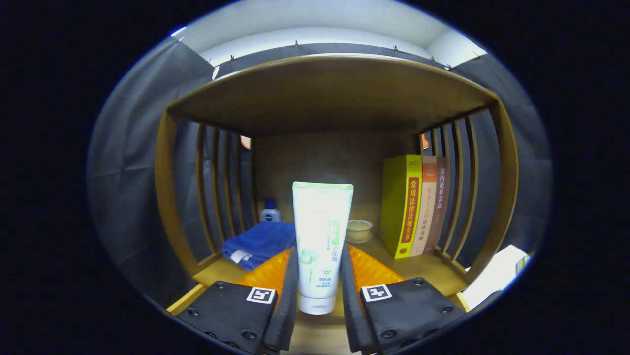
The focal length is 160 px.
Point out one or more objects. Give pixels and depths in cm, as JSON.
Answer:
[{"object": "upright white tube", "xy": [321, 246], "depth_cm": 10.3}]

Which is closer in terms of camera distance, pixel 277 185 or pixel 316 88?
pixel 316 88

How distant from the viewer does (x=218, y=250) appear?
0.33 metres

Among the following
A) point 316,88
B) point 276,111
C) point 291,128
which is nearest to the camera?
point 316,88

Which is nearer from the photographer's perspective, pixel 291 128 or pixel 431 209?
pixel 431 209

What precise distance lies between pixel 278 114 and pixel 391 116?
10.22 inches

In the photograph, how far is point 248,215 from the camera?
1.619 ft

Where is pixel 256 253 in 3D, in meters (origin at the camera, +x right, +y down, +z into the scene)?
(-0.137, 0.173, 0.303)

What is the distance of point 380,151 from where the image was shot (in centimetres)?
45.5

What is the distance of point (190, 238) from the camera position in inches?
28.09

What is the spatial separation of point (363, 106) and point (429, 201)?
28.0cm

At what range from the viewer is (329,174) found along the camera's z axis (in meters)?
0.48

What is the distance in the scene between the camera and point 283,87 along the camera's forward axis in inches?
8.17

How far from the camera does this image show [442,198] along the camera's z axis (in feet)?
0.99

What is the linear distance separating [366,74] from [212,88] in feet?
0.76

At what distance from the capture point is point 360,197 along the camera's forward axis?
0.47 m

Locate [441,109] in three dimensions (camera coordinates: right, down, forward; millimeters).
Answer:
(254, -178, 226)

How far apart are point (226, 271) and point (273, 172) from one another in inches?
14.38
